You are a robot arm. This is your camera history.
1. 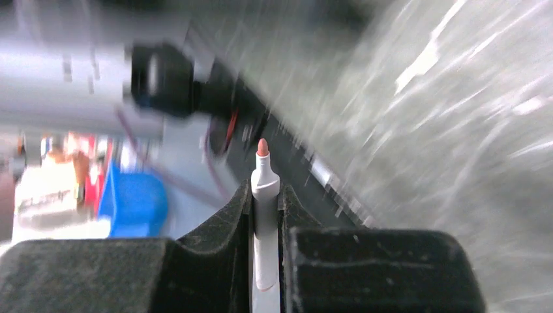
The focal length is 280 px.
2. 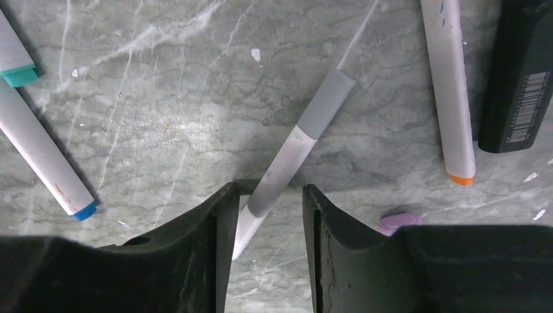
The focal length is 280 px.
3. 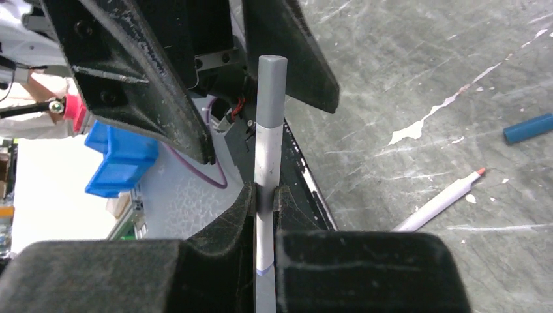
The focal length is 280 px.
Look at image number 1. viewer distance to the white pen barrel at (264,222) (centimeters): 13
